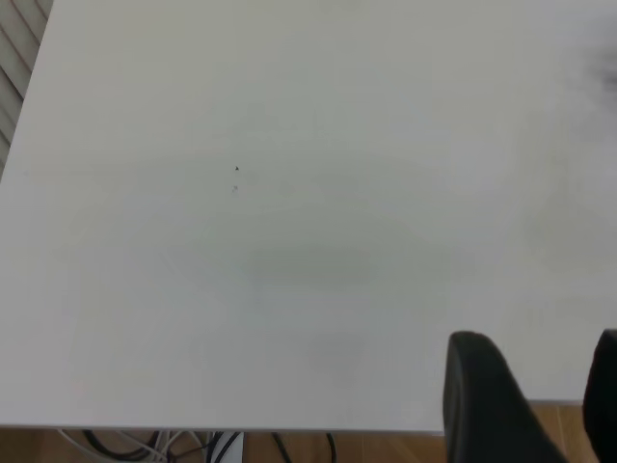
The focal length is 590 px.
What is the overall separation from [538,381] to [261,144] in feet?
1.052

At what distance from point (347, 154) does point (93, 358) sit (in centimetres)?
28.6

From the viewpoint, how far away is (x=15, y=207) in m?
0.542

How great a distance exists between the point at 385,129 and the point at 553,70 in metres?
0.186

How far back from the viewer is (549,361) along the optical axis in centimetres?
46.8

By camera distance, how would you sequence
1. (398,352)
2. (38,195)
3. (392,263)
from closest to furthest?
(398,352) → (392,263) → (38,195)

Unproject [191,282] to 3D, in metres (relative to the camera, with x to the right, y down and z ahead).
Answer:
(-0.106, 0.037, 0.505)

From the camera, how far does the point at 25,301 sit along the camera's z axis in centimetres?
50.0

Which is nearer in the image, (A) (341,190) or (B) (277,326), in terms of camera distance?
(B) (277,326)

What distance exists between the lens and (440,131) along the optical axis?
0.571m

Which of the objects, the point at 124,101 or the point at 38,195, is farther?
the point at 124,101

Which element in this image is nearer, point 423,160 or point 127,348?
point 127,348

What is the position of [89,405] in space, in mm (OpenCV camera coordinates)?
(-175, 129, 461)

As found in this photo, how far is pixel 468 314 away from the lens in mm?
487

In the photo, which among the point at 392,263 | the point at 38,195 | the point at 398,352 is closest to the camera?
the point at 398,352

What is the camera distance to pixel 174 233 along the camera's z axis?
20.75 inches

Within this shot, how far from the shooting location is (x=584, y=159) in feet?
1.814

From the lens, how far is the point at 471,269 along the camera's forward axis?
1.658 ft

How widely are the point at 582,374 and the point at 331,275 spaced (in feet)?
0.694

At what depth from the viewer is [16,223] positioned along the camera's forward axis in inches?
21.05

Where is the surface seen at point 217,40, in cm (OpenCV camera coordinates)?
(-10.4, -21.0, 63.0)

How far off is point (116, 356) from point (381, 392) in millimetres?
213

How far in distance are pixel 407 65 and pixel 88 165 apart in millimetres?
331
